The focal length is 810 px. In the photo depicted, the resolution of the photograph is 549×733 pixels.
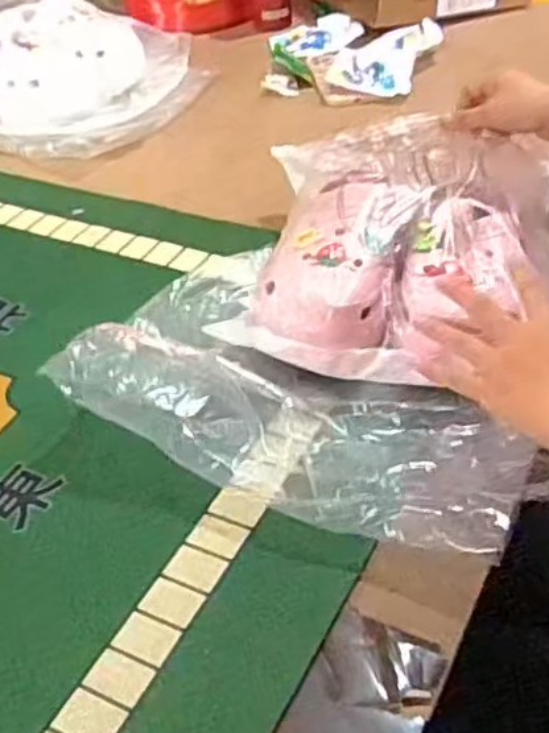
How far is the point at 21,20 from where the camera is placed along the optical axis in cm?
115.7

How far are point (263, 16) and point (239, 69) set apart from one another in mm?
190

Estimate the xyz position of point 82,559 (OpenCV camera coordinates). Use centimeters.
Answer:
(-13.7, 13.8, 56.3)

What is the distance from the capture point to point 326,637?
509 millimetres

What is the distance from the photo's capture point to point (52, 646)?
512 millimetres

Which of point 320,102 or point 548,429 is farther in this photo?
point 320,102

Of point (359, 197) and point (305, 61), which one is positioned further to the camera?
point (305, 61)

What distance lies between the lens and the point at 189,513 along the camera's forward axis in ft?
1.923

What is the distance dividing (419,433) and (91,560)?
0.876 ft

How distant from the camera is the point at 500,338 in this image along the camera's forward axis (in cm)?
56.8

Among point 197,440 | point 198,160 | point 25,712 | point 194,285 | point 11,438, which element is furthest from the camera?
point 198,160

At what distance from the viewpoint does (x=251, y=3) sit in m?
1.383

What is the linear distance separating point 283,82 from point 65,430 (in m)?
0.717

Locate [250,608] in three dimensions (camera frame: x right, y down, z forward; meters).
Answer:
(-0.016, 0.161, 0.525)

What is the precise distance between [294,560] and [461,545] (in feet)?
0.366

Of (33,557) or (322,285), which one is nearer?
(33,557)

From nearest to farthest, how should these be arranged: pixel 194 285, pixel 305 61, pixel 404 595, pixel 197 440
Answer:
pixel 404 595 → pixel 197 440 → pixel 194 285 → pixel 305 61

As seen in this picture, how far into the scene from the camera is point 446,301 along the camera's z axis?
2.014 feet

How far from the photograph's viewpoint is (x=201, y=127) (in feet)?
3.702

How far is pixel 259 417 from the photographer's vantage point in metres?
0.624

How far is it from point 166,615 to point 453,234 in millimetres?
377

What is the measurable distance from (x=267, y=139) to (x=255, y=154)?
0.035m

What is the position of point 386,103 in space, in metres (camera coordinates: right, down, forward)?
(0.151, -0.356, 1.154)
